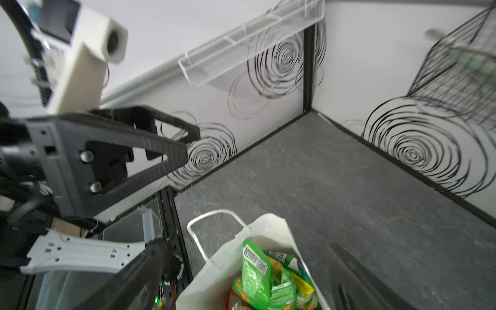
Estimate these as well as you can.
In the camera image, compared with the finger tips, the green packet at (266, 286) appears lower.
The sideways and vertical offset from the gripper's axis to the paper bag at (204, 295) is 0.07 m to the left and 0.25 m down.
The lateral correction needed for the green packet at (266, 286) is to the right.
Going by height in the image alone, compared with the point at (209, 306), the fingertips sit higher.
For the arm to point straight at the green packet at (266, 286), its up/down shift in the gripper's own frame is 0.21 m down.
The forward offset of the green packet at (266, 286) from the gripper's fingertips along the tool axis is 0.09 m.
